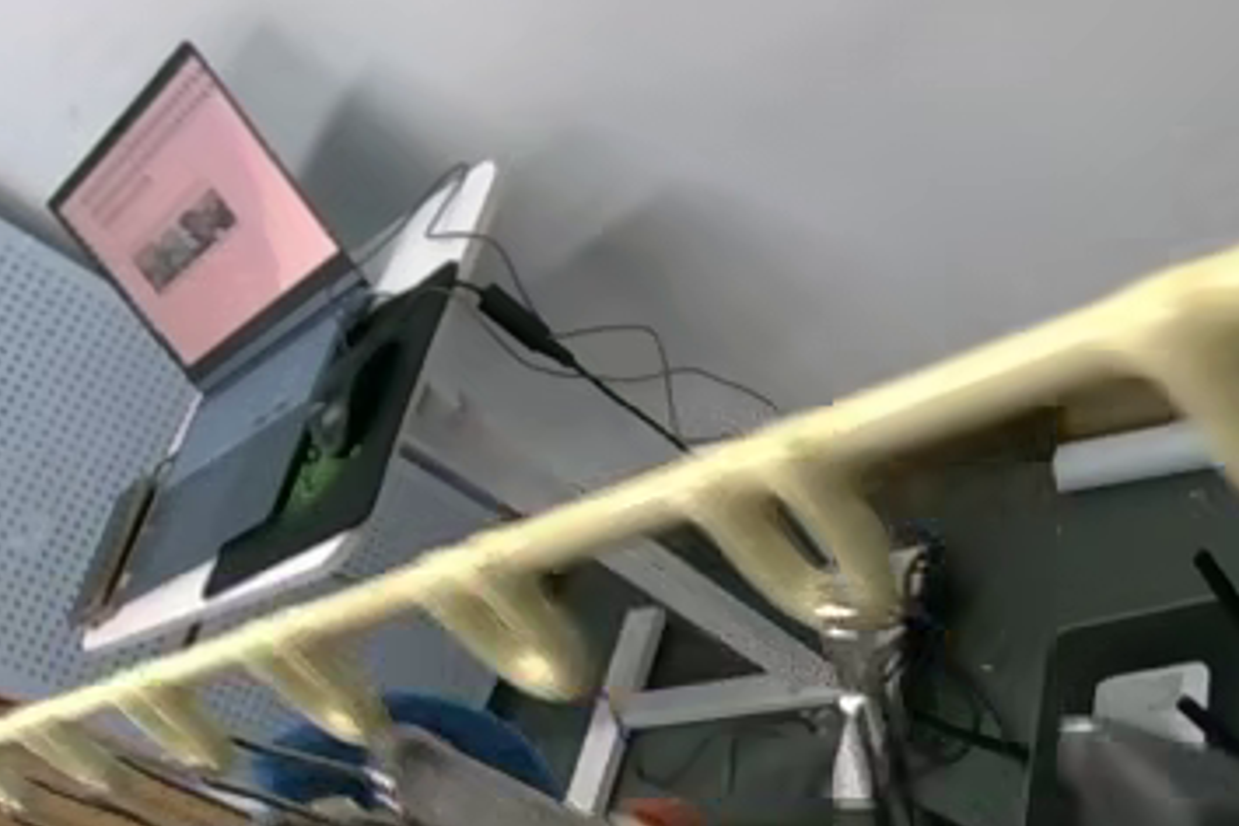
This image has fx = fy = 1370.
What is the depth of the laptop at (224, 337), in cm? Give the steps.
Physical size ≈ 39.5 cm
Edges: (171, 59), (260, 520)
Apparent size = √((260 - 171)² + (520 - 59)²) = 470 px
Distance from the camera = focal length · physical size / apparent size = 1370 · 39.5 / 470 = 115.1 cm
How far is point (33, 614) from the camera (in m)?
1.476
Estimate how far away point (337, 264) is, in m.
1.164
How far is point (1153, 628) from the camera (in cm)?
108.8
